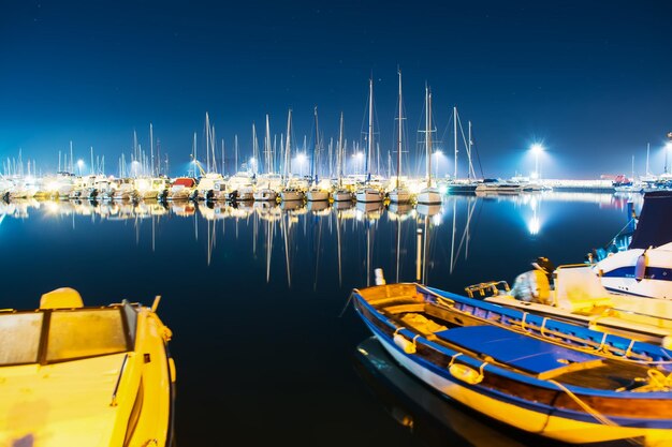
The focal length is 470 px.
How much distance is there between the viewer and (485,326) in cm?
990

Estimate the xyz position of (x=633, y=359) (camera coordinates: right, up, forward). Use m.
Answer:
(5.14, -2.35, 8.09)

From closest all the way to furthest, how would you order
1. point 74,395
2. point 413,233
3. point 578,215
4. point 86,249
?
point 74,395
point 86,249
point 413,233
point 578,215

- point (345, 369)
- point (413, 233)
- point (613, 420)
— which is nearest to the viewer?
point (613, 420)

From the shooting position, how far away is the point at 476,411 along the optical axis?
26.6ft

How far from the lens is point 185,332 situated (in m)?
12.7

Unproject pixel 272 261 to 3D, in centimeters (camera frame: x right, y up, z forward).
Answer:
(-333, -196, 2444)

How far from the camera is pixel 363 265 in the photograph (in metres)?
23.3

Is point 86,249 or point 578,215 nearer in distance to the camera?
point 86,249

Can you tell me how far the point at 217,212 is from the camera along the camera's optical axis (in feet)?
186

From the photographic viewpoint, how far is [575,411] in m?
6.64

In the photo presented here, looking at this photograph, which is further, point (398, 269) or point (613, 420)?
point (398, 269)

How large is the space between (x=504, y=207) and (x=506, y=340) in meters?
65.6

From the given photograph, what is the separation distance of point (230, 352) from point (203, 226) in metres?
31.3

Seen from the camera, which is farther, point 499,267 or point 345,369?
point 499,267

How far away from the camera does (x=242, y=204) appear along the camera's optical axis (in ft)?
241

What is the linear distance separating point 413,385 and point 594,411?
12.1 ft

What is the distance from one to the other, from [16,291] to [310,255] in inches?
533

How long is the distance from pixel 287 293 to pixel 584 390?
12205mm

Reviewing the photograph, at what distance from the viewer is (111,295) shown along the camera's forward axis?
17.5 meters

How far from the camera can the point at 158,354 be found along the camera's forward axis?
7.30 m

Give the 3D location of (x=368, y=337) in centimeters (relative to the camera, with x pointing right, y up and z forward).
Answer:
(86, -300, 1237)

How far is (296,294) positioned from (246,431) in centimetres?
966
